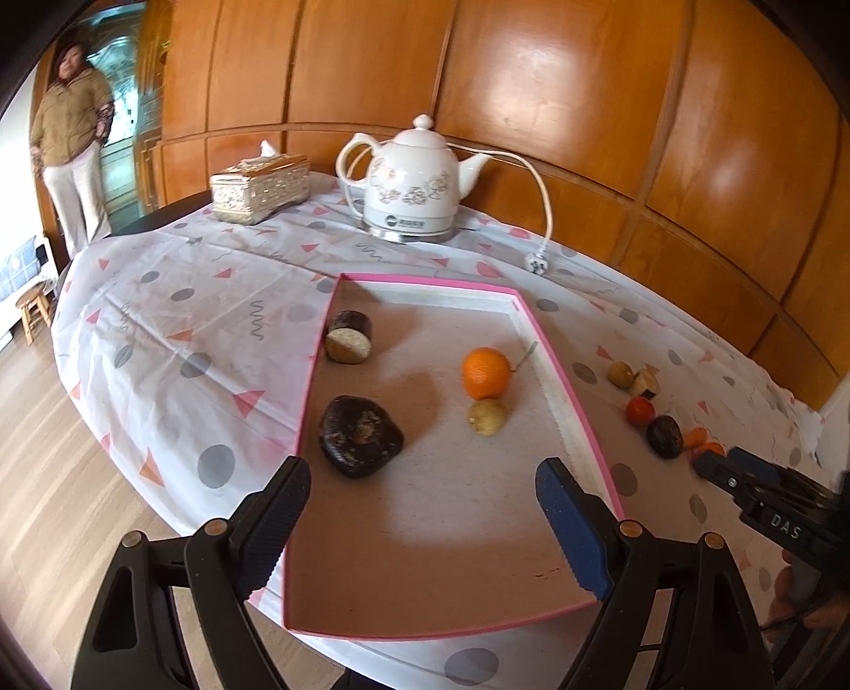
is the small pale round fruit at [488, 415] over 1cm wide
Yep

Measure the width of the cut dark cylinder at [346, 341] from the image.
3.4cm

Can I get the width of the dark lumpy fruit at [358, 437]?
4.4cm

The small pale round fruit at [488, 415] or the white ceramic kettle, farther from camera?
The white ceramic kettle

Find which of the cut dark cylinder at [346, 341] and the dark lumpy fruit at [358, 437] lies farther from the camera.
The cut dark cylinder

